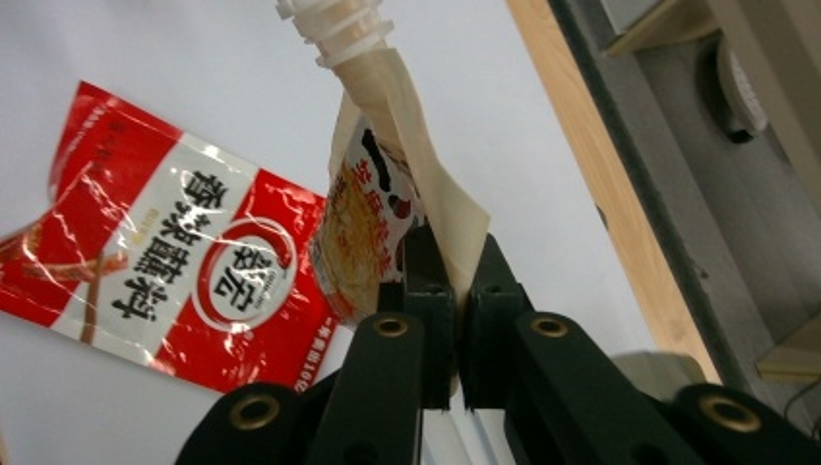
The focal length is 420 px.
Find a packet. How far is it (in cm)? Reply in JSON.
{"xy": [157, 268], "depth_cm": 28.0}
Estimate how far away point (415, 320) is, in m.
0.07
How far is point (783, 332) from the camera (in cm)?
142.2
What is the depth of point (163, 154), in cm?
29.2
